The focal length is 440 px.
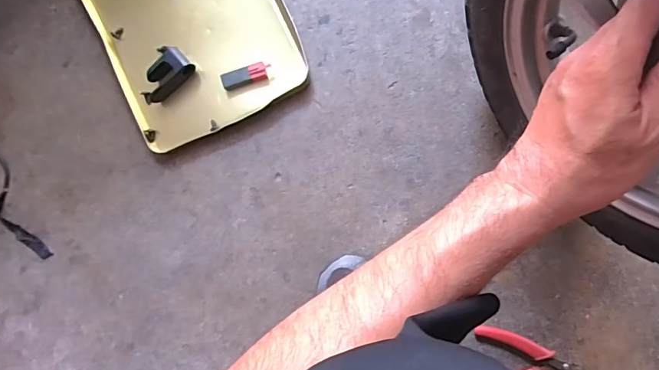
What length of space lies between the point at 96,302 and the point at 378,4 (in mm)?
489

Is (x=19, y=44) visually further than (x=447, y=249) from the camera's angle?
Yes

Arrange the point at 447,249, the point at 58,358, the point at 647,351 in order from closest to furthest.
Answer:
the point at 447,249
the point at 647,351
the point at 58,358

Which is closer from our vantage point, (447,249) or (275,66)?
(447,249)

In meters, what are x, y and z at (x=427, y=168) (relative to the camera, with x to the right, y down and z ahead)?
(0.117, -0.019, 0.499)

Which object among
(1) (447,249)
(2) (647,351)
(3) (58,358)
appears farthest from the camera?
(3) (58,358)

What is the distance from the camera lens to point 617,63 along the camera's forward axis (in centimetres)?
19.8

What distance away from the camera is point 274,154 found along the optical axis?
53.1 cm

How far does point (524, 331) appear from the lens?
482 mm

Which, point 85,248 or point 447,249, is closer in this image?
point 447,249

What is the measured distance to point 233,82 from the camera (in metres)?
0.524

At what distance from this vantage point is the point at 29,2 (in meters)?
0.589

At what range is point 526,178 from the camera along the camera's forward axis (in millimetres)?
226

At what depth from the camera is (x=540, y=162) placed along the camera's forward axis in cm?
22.2

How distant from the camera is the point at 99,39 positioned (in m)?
0.572

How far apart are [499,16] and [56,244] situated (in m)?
0.557

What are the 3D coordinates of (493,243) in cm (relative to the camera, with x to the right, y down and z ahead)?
(8.8, 3.2, 22.4)

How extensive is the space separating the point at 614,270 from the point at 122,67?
63.0cm

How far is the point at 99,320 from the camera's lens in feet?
1.843

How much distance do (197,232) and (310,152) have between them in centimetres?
16.5

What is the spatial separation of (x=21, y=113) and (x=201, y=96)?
0.707ft

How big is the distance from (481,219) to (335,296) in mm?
91

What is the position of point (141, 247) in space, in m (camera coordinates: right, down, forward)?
(-0.217, 0.073, 0.552)
